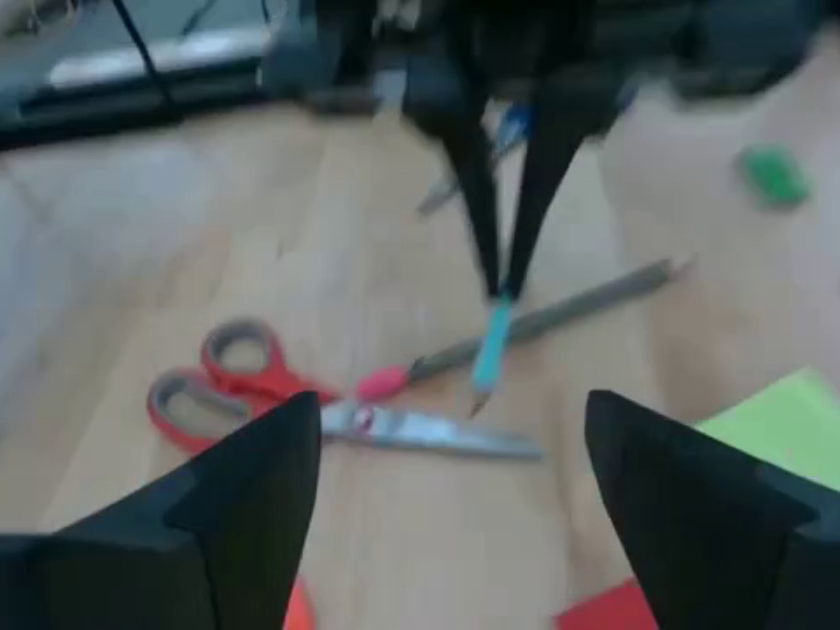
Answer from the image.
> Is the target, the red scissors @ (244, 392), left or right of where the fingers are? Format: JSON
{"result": "left"}
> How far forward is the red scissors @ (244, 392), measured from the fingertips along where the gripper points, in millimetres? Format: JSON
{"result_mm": 156}
